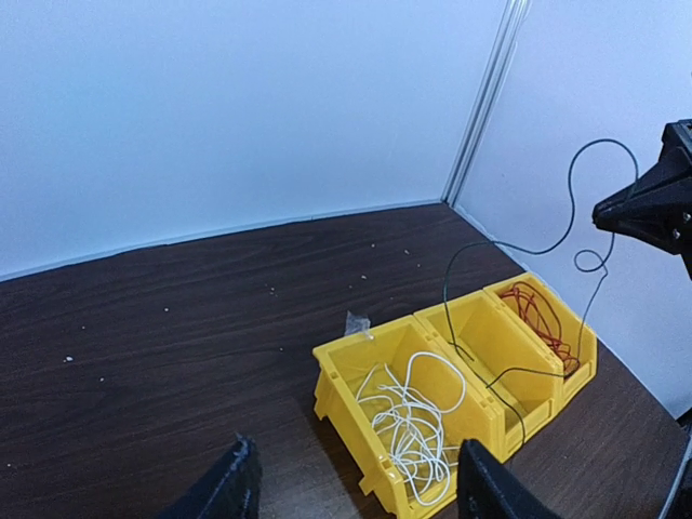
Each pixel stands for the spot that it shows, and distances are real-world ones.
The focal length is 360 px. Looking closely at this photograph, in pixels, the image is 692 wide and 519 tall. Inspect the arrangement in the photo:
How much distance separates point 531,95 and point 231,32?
1.828 feet

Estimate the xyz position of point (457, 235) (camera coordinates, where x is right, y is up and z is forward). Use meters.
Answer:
(0.204, 0.069, 0.700)

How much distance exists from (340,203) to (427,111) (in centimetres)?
24.8

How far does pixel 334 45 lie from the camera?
47.5 centimetres

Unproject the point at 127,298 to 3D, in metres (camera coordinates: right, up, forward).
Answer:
(-0.293, -0.037, 0.406)

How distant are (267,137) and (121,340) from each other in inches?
13.91

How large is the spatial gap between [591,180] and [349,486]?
62.1 centimetres

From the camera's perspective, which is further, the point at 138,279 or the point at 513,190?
the point at 513,190

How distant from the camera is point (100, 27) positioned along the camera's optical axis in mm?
292

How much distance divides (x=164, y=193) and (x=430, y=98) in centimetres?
50.0

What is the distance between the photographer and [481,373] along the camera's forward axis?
1.424 feet

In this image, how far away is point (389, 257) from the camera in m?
0.589

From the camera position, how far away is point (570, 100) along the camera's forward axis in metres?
0.545

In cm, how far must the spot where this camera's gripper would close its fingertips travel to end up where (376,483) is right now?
22.7

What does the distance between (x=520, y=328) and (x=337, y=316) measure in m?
0.229

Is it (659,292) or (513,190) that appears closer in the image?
(659,292)

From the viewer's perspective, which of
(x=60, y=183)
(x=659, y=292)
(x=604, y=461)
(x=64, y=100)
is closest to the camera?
(x=64, y=100)

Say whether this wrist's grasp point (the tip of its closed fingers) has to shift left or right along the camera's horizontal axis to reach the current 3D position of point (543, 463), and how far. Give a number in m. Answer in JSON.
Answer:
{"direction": "right", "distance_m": 0.216}

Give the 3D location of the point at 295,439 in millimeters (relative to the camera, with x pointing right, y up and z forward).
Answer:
(-57, -164, 325)

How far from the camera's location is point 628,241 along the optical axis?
1.692ft

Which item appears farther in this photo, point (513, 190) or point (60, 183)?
point (513, 190)

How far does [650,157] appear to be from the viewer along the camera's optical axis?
44.9 cm

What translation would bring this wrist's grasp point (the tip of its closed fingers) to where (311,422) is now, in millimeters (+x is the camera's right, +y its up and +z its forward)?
(-44, -100, 251)

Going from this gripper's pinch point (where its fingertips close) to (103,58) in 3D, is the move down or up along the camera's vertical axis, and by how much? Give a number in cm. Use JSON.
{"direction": "up", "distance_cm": 30.9}

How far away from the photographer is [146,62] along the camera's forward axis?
0.354 meters

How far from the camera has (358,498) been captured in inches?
11.38

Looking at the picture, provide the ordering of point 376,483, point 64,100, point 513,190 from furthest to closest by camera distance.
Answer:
point 513,190 → point 64,100 → point 376,483
